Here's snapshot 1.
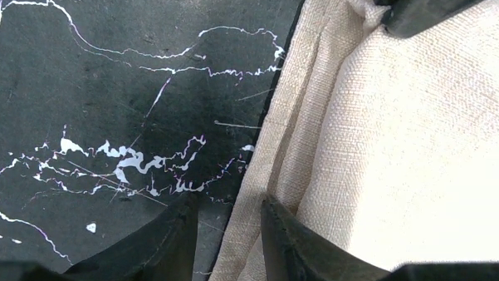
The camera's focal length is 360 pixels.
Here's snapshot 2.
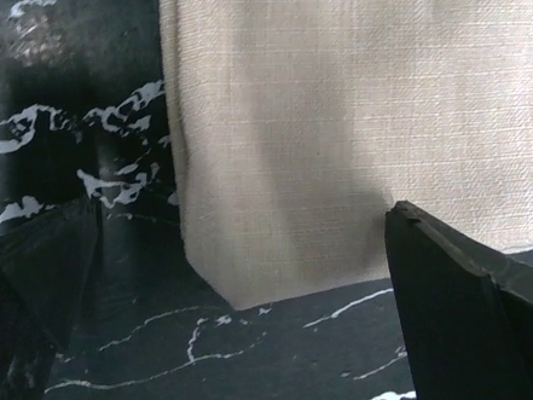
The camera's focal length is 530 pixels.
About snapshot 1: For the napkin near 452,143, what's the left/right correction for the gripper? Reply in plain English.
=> In the left-right direction, the napkin near 452,143 is displaced from the claw by 88 mm right.
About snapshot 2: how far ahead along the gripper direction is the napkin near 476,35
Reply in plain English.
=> The along-axis distance from the fingertips to the napkin near 476,35 works out to 41 mm.
